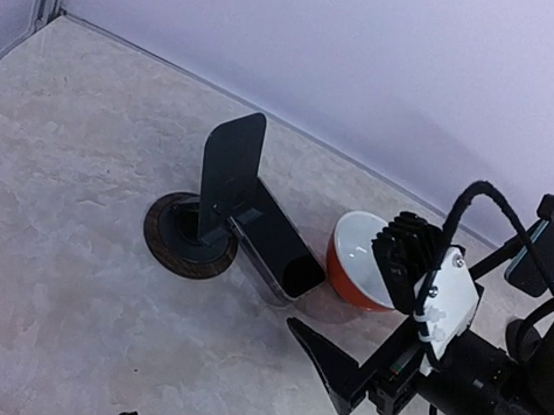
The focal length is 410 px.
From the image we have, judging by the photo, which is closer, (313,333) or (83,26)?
(313,333)

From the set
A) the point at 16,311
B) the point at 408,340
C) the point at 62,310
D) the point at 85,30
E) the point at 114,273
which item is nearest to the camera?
the point at 408,340

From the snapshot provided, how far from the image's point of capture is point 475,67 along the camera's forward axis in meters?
0.499

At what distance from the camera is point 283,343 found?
36.7 centimetres

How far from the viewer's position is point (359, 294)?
0.382 m

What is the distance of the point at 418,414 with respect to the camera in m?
0.385

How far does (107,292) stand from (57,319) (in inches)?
1.95

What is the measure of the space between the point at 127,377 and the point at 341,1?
0.471 m

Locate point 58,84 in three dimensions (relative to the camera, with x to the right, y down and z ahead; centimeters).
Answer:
(-25.0, -14.2, 41.4)

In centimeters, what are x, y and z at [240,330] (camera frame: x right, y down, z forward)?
(-3.3, 10.8, 35.4)

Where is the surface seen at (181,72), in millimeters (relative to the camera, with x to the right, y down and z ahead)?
(-138, -193, 561)

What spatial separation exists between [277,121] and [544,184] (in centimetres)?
47.0

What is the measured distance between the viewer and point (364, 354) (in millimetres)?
402

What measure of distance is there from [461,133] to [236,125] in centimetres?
42.2

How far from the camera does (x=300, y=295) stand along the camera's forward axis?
39.0 cm

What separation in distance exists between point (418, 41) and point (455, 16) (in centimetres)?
6.1

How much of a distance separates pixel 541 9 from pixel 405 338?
47.1 cm

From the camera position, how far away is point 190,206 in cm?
39.6

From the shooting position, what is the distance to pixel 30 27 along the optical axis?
19.11 inches

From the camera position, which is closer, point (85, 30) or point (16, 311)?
point (16, 311)

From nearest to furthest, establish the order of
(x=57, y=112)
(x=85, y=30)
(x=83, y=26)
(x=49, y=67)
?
1. (x=57, y=112)
2. (x=49, y=67)
3. (x=85, y=30)
4. (x=83, y=26)

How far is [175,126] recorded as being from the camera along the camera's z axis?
0.468 metres

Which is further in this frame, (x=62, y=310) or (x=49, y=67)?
(x=49, y=67)
